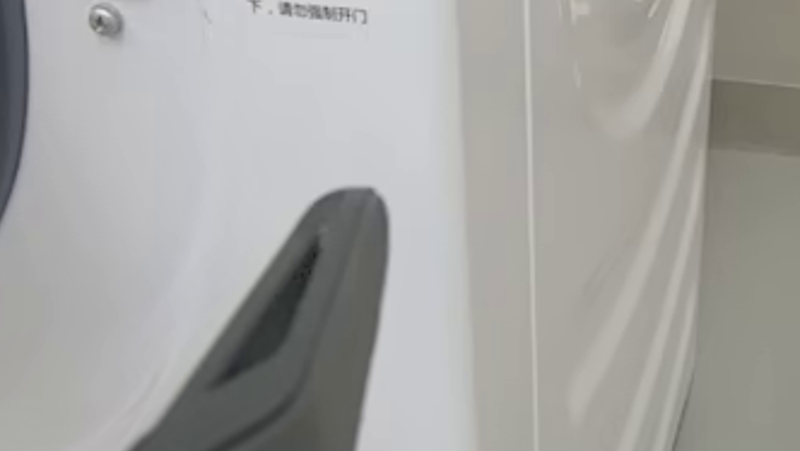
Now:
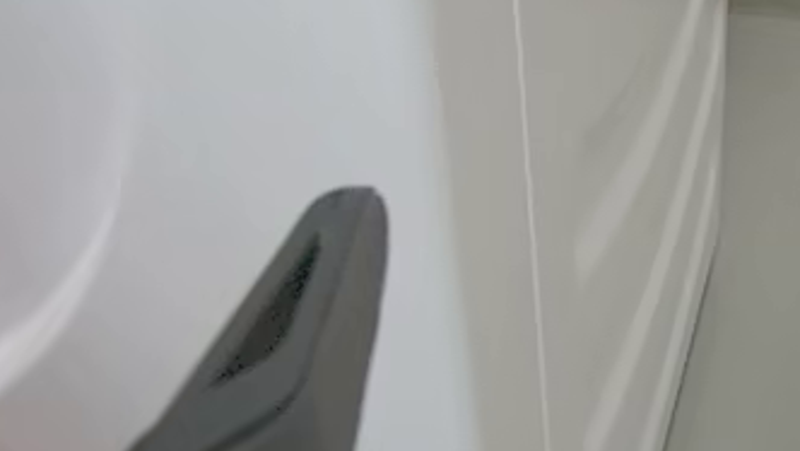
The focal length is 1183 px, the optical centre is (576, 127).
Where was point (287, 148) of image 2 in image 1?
hidden
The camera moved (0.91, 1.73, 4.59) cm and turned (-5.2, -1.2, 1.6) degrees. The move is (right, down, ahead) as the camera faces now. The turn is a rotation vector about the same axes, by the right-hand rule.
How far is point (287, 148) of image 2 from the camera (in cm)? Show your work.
In image 1: hidden, so can't triangulate
Depth ≈ 26.6 cm
